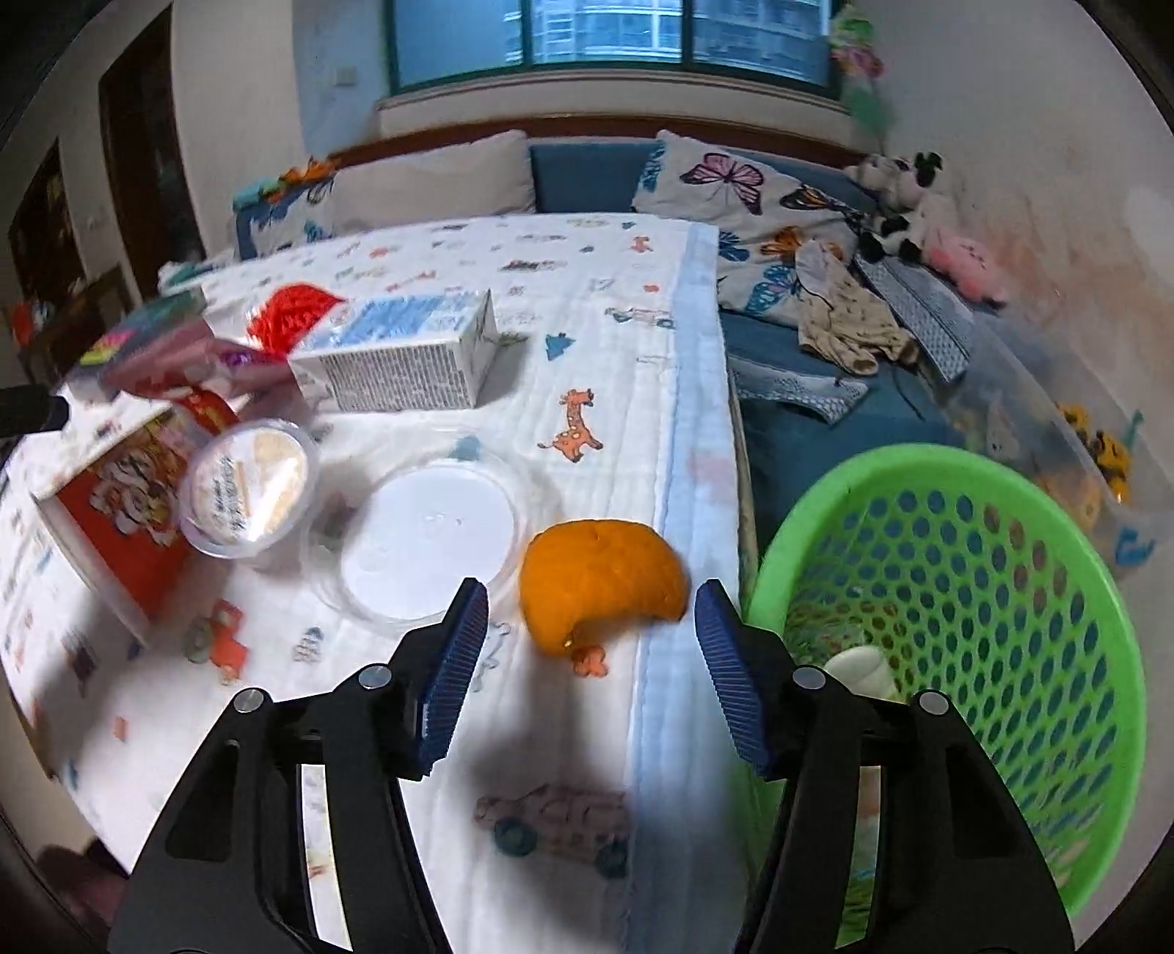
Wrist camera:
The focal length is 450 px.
Query: What is the longest measurement of the orange peel?
Result: ~5.1 centimetres
